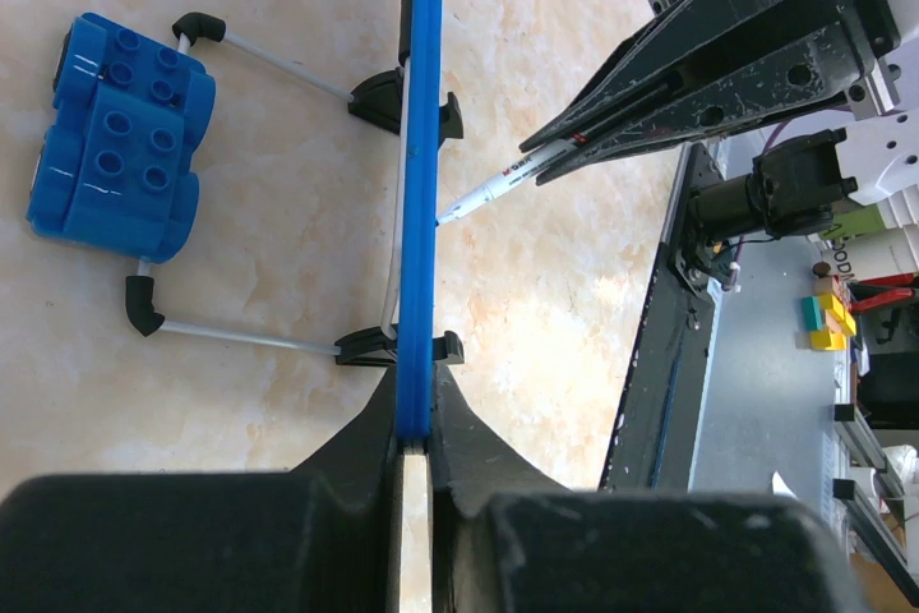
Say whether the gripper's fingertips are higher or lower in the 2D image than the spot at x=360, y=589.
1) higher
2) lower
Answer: 1
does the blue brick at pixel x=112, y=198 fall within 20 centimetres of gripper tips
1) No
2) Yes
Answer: 2
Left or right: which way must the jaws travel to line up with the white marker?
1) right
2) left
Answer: 1
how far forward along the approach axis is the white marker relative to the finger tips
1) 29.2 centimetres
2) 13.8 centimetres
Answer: 2
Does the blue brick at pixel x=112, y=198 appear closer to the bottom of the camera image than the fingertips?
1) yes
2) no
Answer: 2
